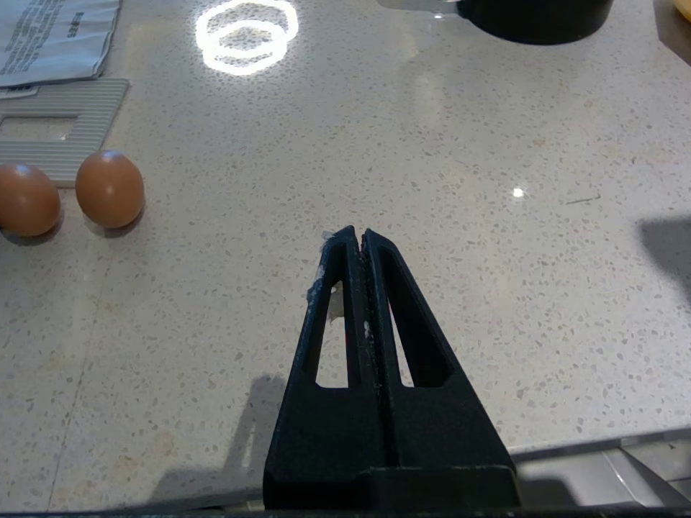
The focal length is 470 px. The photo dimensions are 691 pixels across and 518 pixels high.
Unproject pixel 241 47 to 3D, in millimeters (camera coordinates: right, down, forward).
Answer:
(-99, -201, 434)

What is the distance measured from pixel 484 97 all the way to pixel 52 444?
15.29 inches

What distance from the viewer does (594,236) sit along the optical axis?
31.3 cm

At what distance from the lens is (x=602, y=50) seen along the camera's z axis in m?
0.416

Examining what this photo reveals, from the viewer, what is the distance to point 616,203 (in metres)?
0.327

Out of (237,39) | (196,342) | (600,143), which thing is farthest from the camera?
(237,39)

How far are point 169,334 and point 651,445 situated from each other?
274 mm

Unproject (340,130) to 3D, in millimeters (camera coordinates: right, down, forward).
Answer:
(-5, -102, 370)

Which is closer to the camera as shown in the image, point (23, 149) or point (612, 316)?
point (612, 316)

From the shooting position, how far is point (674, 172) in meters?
0.341

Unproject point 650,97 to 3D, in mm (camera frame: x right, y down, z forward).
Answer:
(241, -128, 382)

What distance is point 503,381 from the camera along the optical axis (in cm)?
26.1

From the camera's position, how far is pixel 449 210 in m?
0.326

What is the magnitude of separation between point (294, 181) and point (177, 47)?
21.4 centimetres

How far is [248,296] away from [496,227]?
0.170m

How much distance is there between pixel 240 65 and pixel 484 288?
295 millimetres

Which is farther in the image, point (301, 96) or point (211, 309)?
point (301, 96)

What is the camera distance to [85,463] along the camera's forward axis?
23.6cm

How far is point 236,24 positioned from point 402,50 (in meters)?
0.169

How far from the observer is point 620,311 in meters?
0.284

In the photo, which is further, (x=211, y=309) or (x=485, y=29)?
(x=485, y=29)

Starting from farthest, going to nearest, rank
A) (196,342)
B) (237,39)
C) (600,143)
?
(237,39), (600,143), (196,342)

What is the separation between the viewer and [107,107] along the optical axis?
0.394 metres
